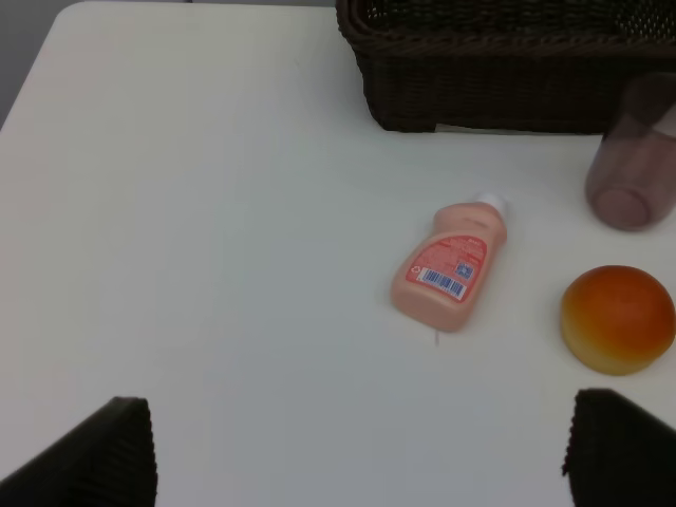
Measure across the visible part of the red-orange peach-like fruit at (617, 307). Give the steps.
Physical size ≈ 7.0 cm
Opposite edges: (617, 266), (617, 375)
Apparent size = 375 - 266 = 109 px
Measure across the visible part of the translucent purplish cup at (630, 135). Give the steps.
Physical size ≈ 10.6 cm
Opposite edges: (630, 83), (630, 230)
Apparent size = 230 - 83 = 147 px
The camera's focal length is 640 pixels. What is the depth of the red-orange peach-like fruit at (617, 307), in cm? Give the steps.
Distance = focal length * physical size / apparent size = 640 * 7.0 / 109 = 41.1 cm
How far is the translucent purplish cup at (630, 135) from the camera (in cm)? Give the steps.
Distance = focal length * physical size / apparent size = 640 * 10.6 / 147 = 46.1 cm
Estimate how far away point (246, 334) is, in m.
0.425
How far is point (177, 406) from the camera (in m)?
0.394
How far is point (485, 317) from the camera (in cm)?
43.9
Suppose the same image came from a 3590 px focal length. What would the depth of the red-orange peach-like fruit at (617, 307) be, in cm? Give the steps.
Distance = focal length * physical size / apparent size = 3590 * 7.0 / 109 = 230.6 cm
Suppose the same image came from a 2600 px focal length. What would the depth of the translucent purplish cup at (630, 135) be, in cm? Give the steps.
Distance = focal length * physical size / apparent size = 2600 * 10.6 / 147 = 187.5 cm
